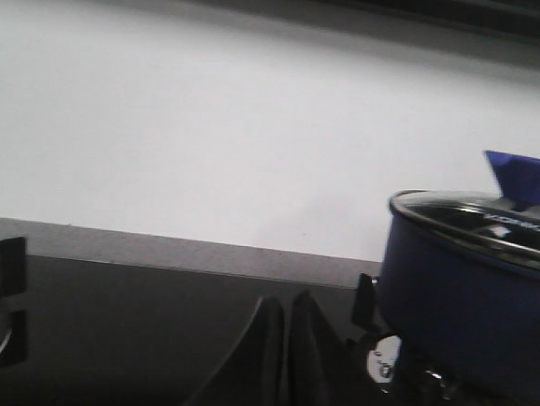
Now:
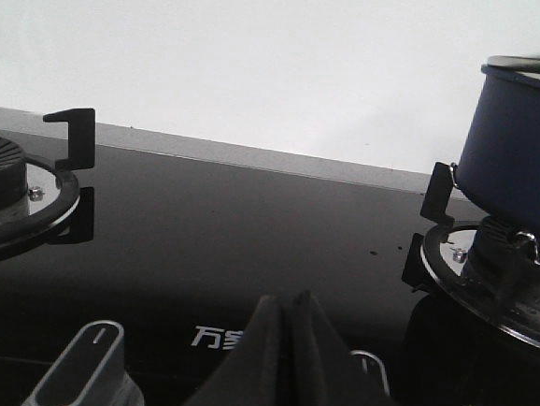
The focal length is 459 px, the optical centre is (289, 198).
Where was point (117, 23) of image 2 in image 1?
[55, 128]
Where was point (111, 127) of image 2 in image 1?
[46, 226]
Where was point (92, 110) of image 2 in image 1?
[25, 240]
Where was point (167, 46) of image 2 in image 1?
[106, 148]
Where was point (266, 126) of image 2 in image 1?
[207, 220]
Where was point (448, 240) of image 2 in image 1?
[377, 351]
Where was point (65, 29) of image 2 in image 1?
[1, 134]
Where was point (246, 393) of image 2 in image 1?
on the gripper
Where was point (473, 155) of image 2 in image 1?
[390, 284]
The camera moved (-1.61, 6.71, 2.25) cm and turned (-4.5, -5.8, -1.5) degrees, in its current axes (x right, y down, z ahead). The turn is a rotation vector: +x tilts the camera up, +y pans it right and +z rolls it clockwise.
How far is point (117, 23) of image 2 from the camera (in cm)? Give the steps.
Same point in image 1: (55, 128)
Lens distortion: small
Corrected for the turn = (55, 128) rotated by (4.5, 5.8, 1.5) degrees = (110, 89)
Disparity in y = 89 - 23 = 66 px
Pixels from centre = 89 - 198 = -109 px
Depth = (focal length * move down - pixels from centre * move ahead) / disparity = (459 * 6.71 - (-109) * 2.25) / 66 = (3079.89 - (-245.25)) / 66 = 3325.14 / 66 = 50.4 cm
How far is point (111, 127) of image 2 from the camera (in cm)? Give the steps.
Same point in image 1: (46, 226)
Lens distortion: small
Corrected for the turn = (46, 226) rotated by (4.5, 5.8, 1.5) degrees = (103, 184)
Disparity in y = 184 - 127 = 57 px
Pixels from centre = 184 - 198 = -14 px
Depth = (focal length * move down - pixels from centre * move ahead) / disparity = (459 * 6.71 - (-14) * 2.25) / 57 = (3079.89 - (-31.5)) / 57 = 3111.39 / 57 = 54.6 cm
